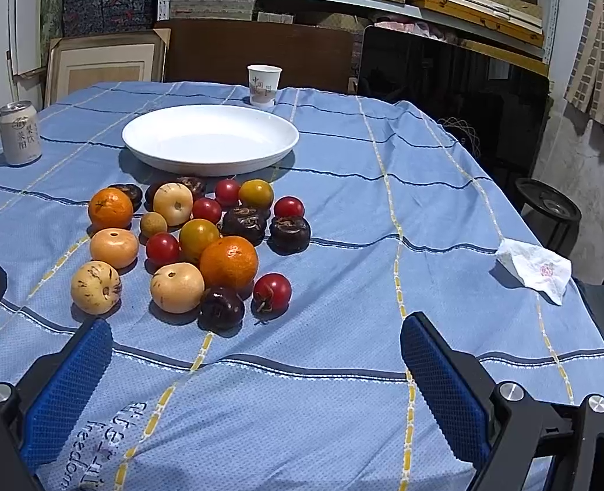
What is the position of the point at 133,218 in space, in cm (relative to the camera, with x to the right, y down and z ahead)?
(-17.7, -2.7, 34.9)

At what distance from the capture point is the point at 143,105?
66.4cm

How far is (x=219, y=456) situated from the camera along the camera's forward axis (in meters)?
0.170

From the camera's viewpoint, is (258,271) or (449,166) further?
(449,166)

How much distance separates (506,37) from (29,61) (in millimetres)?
2335

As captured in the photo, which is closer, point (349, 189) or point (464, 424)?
point (464, 424)

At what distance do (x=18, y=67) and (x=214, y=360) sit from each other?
5.857ft

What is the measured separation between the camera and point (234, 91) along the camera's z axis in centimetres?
80.0

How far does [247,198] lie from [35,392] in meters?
0.322

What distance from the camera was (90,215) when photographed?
0.995 feet

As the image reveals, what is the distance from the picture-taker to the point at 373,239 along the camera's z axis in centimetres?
37.7

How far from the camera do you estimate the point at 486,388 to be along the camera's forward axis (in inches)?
3.07

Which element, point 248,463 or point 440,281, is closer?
point 248,463

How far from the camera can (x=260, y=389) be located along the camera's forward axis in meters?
0.217

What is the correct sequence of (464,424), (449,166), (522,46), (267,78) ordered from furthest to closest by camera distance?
(522,46) → (267,78) → (449,166) → (464,424)

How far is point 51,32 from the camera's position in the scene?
125.8cm

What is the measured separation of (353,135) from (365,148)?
5.8 centimetres

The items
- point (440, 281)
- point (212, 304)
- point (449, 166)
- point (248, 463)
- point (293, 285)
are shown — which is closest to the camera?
point (248, 463)

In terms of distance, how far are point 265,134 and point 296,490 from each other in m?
0.501

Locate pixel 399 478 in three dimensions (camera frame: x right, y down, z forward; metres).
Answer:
(0.060, 0.133, 0.169)

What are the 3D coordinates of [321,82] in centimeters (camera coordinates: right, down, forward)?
(9.8, -71.2, 146.5)

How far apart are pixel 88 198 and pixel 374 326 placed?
342 millimetres

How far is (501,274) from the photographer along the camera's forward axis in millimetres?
349
